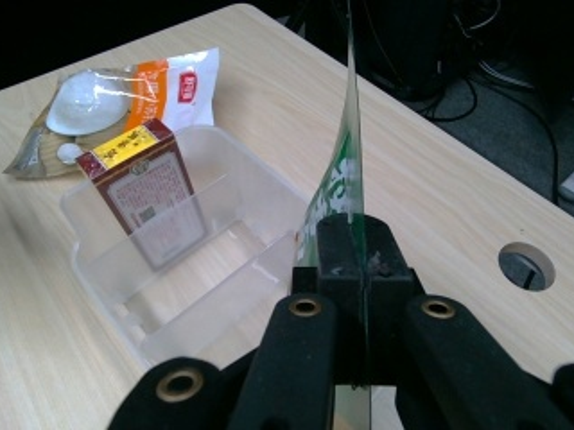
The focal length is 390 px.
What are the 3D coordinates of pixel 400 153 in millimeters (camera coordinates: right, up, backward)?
(126, 68, -422)

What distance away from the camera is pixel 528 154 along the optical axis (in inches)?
53.83

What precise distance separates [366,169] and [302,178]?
70 millimetres

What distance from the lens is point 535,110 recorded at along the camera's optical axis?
1.50 m

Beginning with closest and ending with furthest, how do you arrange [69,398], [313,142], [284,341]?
[284,341], [69,398], [313,142]

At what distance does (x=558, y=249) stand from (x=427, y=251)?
125 millimetres

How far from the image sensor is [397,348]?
2.93 inches

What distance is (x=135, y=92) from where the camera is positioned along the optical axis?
44.0cm

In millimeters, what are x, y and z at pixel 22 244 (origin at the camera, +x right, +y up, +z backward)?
(-239, -27, -365)

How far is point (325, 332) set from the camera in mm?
62

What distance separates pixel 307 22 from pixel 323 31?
0.229ft

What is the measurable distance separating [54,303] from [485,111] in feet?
5.27

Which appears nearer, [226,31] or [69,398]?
[69,398]

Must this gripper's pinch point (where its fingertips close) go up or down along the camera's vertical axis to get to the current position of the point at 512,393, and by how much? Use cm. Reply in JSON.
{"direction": "down", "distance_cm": 1.6}

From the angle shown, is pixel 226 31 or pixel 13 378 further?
pixel 226 31

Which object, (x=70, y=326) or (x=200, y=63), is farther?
(x=200, y=63)

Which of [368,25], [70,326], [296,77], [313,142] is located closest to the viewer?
[70,326]

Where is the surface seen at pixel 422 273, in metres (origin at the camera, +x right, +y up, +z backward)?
(0.120, -0.051, -0.337)

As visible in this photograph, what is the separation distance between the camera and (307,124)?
1.484 ft

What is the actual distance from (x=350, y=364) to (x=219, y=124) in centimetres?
41.1

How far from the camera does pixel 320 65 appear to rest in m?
0.52

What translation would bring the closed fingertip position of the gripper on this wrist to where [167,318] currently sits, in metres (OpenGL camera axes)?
(-0.111, -0.077, -0.208)

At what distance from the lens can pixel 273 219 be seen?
1.067 ft

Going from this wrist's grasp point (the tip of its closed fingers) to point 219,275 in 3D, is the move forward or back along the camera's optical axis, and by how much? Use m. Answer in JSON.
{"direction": "forward", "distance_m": 0.229}

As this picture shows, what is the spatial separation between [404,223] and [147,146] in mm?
237

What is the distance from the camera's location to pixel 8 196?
398 mm

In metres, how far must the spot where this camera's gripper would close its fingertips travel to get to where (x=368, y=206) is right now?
0.28
